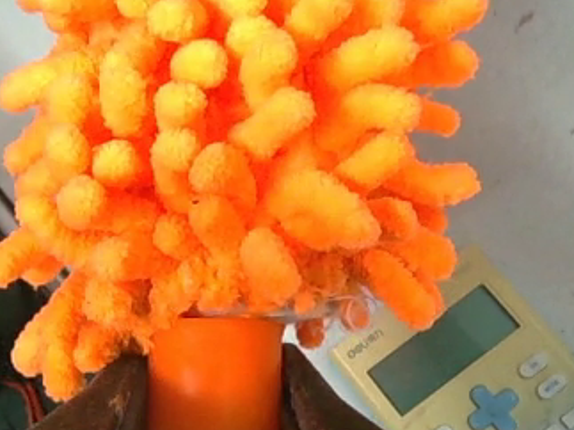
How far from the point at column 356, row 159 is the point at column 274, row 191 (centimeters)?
~1.4 centimeters.
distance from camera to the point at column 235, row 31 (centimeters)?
~11.1 centimeters.
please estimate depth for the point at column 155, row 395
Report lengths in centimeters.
~11.4 centimeters.
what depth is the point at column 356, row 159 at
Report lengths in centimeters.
~11.3 centimeters.
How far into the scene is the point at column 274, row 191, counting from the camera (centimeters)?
~11.1 centimeters.
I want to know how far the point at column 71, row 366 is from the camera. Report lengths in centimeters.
~11.6 centimeters.
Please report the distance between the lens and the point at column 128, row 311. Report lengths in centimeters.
~11.2 centimeters.
